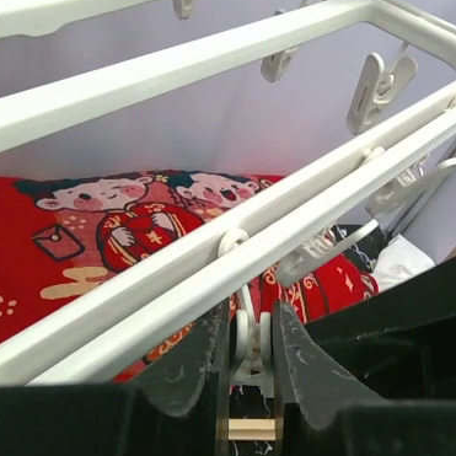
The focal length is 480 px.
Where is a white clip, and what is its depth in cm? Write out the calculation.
Position in the image: (381, 84)
Endpoints: (361, 73), (393, 99)
Size in the image = √((393 − 361)² + (99 − 73)²) = 41 px
Actual size ≈ 2.1 cm
Depth = focal length × actual size ÷ size in the image = 480 × 2.1 ÷ 41 = 24.6 cm
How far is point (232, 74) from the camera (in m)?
0.65
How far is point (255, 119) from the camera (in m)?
0.72
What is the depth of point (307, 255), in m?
0.21
